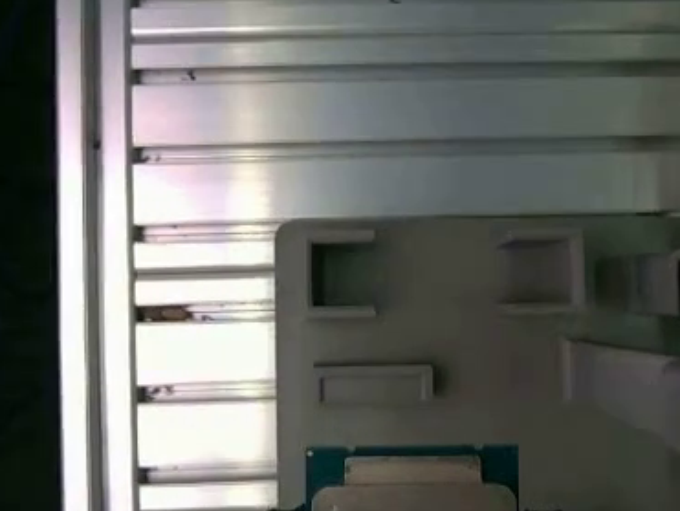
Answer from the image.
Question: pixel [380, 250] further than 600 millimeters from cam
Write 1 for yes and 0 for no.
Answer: 0

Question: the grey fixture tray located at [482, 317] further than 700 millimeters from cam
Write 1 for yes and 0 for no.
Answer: 0

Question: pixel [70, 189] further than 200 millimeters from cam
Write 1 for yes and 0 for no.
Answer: 1

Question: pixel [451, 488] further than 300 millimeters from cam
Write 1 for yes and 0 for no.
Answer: 0

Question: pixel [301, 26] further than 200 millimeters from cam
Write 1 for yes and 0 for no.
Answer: 1

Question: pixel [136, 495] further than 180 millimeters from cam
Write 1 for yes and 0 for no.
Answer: 1

